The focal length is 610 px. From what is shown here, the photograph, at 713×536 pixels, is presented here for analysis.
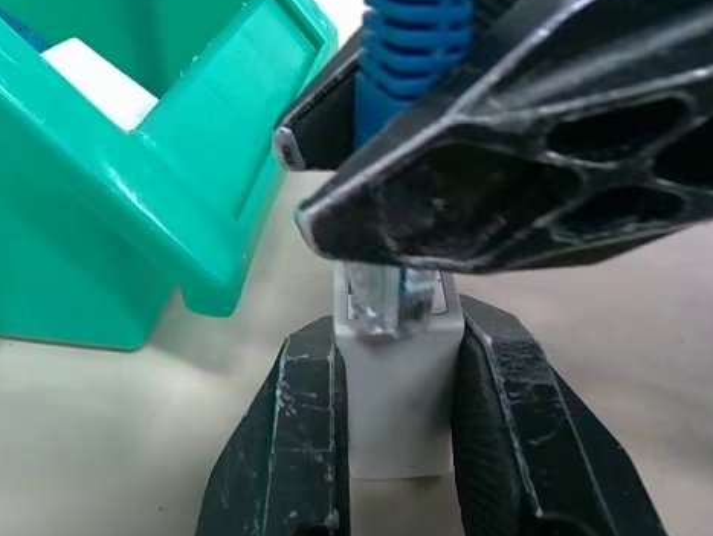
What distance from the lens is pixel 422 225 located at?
0.185ft

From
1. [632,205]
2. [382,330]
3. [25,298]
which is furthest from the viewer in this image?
[25,298]

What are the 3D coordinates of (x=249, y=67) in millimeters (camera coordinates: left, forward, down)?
(23, 131, -43)

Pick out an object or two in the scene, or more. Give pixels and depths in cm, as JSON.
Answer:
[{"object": "white coupler", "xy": [399, 402], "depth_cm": 8.4}]

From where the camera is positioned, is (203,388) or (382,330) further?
(203,388)

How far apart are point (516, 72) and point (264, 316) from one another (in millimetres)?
83

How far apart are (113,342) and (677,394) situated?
0.103 m

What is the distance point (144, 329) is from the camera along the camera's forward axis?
0.110m

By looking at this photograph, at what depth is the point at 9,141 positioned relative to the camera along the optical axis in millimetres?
82

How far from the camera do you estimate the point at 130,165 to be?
81 millimetres

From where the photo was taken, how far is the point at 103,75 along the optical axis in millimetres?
148

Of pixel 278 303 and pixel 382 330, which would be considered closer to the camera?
pixel 382 330

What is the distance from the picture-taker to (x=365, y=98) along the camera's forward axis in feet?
0.199

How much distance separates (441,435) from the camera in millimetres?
88

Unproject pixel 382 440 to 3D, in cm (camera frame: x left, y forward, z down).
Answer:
(-0.4, 8.8, 2.6)

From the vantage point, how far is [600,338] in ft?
0.380

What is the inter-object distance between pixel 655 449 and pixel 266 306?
7.6 cm
